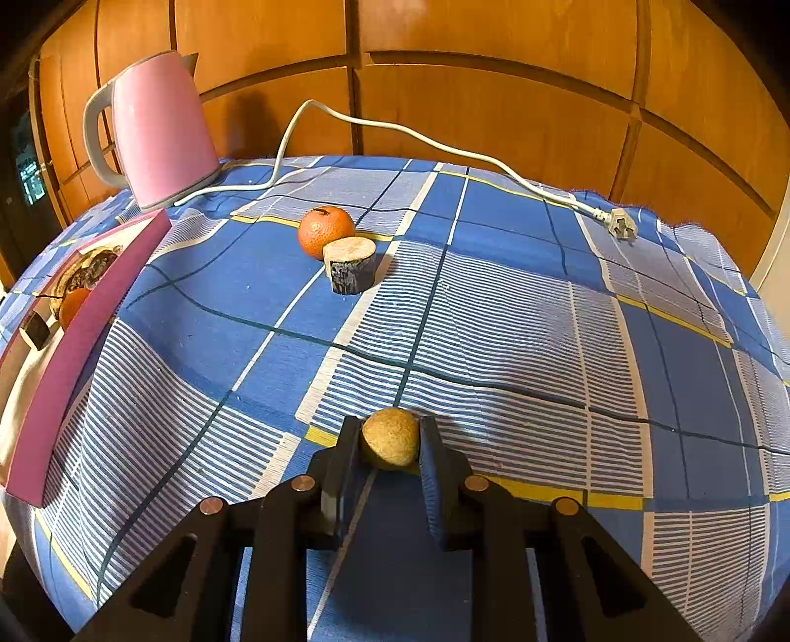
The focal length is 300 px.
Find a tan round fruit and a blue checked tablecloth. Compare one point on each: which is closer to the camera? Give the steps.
Tan round fruit: at (390, 437), depth: about 10.4 cm
Blue checked tablecloth: at (494, 321), depth: about 16.2 cm
Depths: 10.4 < 16.2
Answer: tan round fruit
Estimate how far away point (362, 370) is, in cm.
14.1
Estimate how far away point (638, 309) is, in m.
0.170
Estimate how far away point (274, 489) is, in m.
0.072
